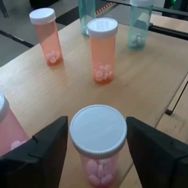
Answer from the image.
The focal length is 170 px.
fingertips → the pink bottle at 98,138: 3cm.
